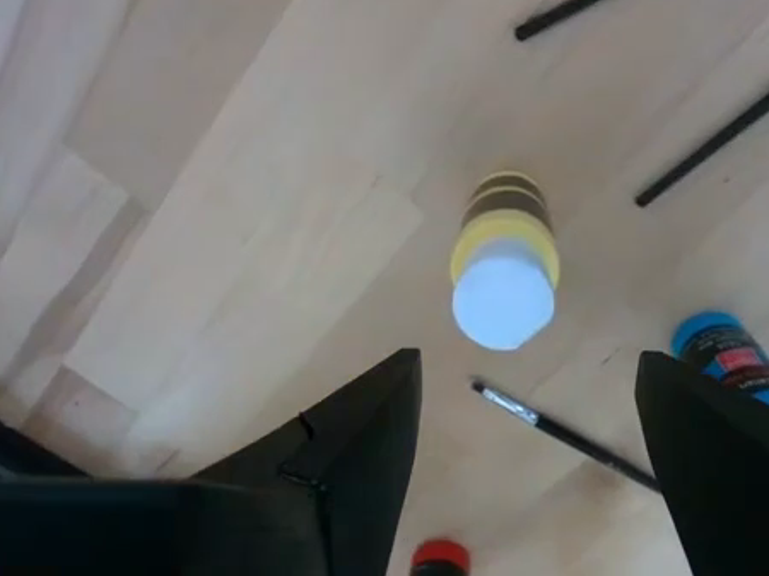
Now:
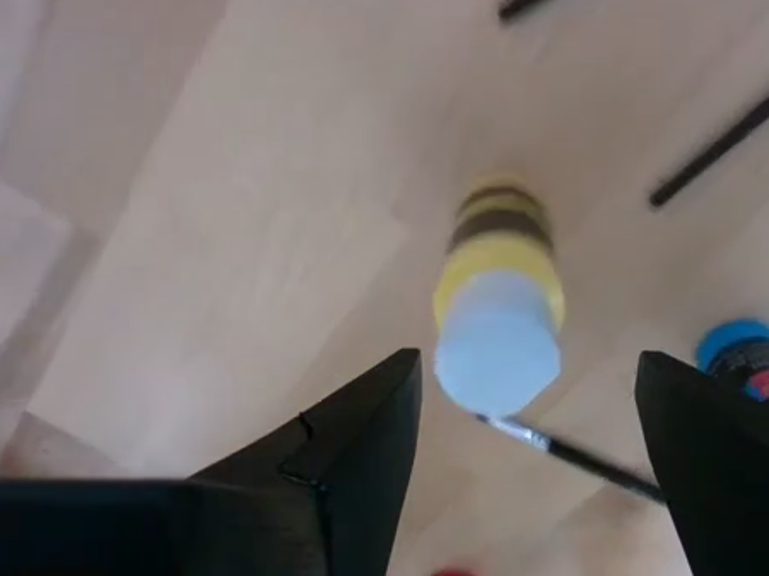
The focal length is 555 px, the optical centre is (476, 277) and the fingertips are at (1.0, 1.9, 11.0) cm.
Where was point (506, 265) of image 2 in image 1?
[513, 238]
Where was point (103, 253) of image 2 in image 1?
[150, 222]
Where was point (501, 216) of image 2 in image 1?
[511, 196]
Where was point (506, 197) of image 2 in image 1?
[513, 186]
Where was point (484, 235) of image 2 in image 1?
[494, 212]
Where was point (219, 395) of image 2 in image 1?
[240, 357]
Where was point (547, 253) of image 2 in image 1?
[548, 233]
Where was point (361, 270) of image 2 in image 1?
[378, 250]
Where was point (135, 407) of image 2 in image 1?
[163, 365]
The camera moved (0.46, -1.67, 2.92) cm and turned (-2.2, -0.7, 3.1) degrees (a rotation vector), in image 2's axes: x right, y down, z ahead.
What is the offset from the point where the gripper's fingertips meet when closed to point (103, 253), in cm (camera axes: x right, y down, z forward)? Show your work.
Same point in image 1: (150, 222)
Lens distortion: small
With the camera's turn undone = (150, 222) rotated by (2.2, 0.7, -3.1) degrees = (155, 218)
Disparity in x = 155 − 103 = 52 px
Pixels from centre = 155 − 476 = -321 px
Depth = (focal length × move right − pixels from centre × move ahead) ÷ disparity = (555 × 0.46 − (-321) × 2.92) ÷ 52 = (255.3 − (-937.32)) ÷ 52 = 1192.62 ÷ 52 = 22.9 cm
Right of the camera ≈ -15.6 cm
Down from the camera ≈ -1.0 cm
From the fingertips = (right, down, depth) − fingertips = (-15.6, -1.0, 22.9) − (1.0, 1.9, 11.0) = (-16.6, -2.9, 11.9) cm
Between the fingers? no
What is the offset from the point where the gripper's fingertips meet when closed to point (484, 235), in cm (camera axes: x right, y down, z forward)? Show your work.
Same point in image 1: (494, 212)
Lens distortion: small
With the camera's turn undone = (494, 212) rotated by (2.2, 0.7, -3.1) degrees = (497, 189)
Disparity in y = 189 − 235 = -46 px
Pixels from centre = 189 − 277 = -88 px
Depth = (focal length × move down − pixels from centre × move ahead) ÷ disparity = (555 × (-1.67) − (-88) × 2.92) ÷ (-46) = (-926.85 − (-256.96)) ÷ (-46) = -669.89 ÷ (-46) = 14.6 cm
Right of the camera = (x − centre x) × depth ÷ focal length = (484 − 476) × 14.6 ÷ 555 = 0.2 cm
Down from the camera = (y − centre y) × depth ÷ focal length = (235 − 277) × 14.6 ÷ 555 = -1.1 cm
From the fingertips = (right, down, depth) − fingertips = (0.2, -1.1, 14.6) − (1.0, 1.9, 11.0) = (-0.8, -3.0, 3.6) cm
Between the fingers? no
